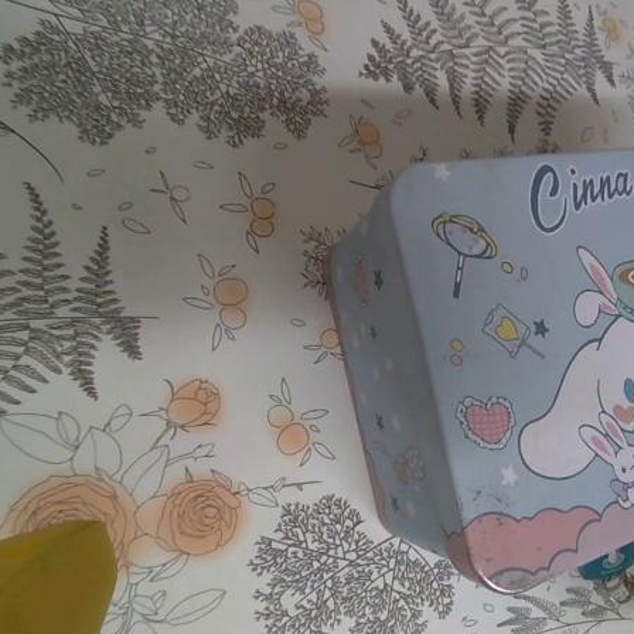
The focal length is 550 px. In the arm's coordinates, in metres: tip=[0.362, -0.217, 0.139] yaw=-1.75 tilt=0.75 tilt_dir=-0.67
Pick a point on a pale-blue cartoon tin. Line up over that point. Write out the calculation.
Pale-blue cartoon tin: at (586, 354)
Spot straight below the gripper: (254, 493)
Gap right in the image ~ 0.090 m
Gap up in the image ~ 0.045 m
Image right, in the arm's axes = (cos(yaw), sin(yaw)) = (cos(-1.75), sin(-1.75)) = (-0.178, -0.984)
Image up, in the arm's axes = (-sin(yaw), cos(yaw)) = (0.984, -0.178)
Move = gap right * image right + gap up * image up = 0.090 * (-0.178, -0.984) + 0.045 * (0.984, -0.178) = (0.028, -0.097) m
Target = tip + move = (0.362, -0.217) + (0.028, -0.097) = (0.390, -0.314) m
Length of the move = sqrt(0.028**2 + (-0.097)**2) = 0.101 m
Lined up before the move (within 0.02 m)? 0.101 >= 0.02, so no
